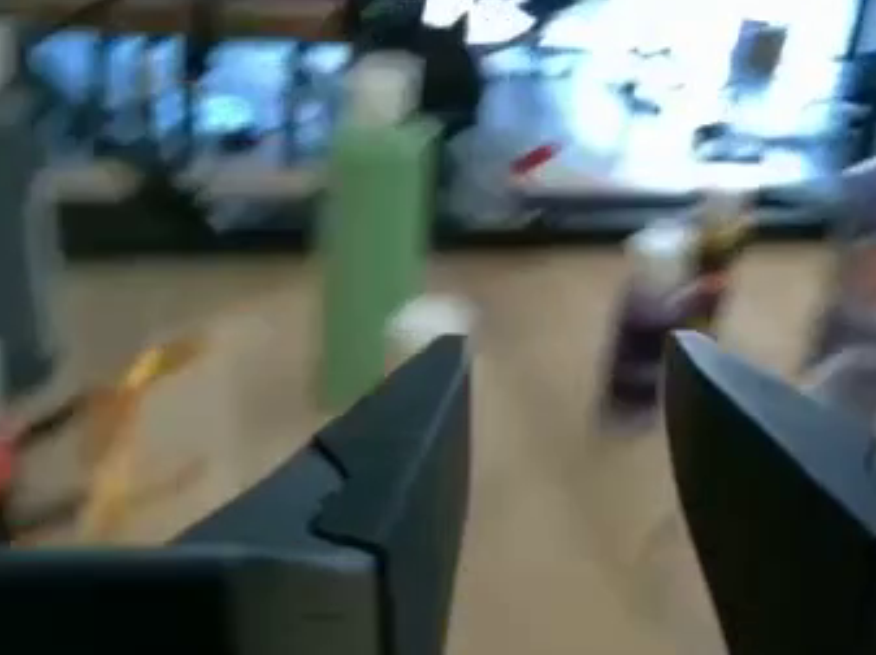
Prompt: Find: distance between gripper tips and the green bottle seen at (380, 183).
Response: 27.4 centimeters

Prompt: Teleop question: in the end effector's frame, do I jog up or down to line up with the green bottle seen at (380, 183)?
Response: down

